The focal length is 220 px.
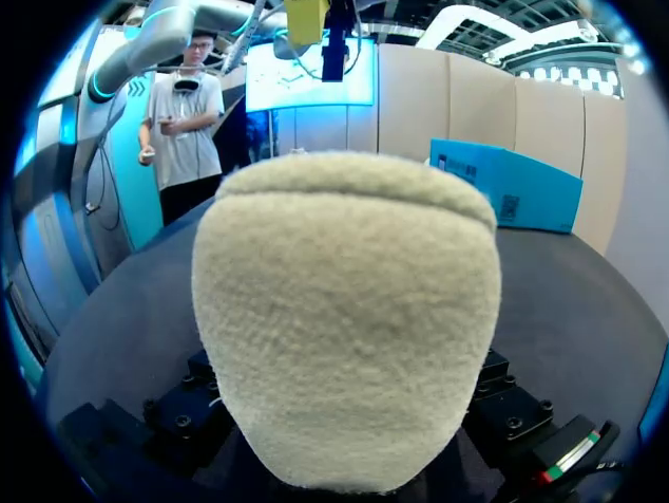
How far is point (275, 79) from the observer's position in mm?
1357

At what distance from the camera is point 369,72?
4.325 ft

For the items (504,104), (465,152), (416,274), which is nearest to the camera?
(416,274)

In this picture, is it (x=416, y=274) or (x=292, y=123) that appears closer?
(x=416, y=274)

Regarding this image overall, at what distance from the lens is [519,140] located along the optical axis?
4.631 feet

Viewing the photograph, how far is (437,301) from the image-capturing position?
39 mm

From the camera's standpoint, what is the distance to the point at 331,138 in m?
1.798

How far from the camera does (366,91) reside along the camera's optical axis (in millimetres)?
1413

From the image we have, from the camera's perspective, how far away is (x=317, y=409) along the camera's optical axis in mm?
43

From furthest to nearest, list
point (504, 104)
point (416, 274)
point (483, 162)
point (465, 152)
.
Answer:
1. point (504, 104)
2. point (465, 152)
3. point (483, 162)
4. point (416, 274)

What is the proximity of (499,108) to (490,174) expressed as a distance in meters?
2.064

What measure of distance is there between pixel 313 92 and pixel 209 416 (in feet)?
6.241

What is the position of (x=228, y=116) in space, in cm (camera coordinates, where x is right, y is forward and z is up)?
(-94.6, 152.9, 117.5)

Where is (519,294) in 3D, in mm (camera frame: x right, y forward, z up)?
(190, 168, -43)

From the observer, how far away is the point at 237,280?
0.141ft

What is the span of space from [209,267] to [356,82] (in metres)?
1.892

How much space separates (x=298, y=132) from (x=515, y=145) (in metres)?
2.154

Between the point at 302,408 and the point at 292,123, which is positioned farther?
the point at 292,123

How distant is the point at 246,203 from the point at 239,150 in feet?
7.048

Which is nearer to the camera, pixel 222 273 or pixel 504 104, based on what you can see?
pixel 222 273

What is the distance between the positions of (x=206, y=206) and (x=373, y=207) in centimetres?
55.3

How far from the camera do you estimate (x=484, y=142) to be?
1561mm

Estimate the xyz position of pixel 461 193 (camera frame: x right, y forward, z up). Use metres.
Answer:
(0.026, 0.040, 0.012)
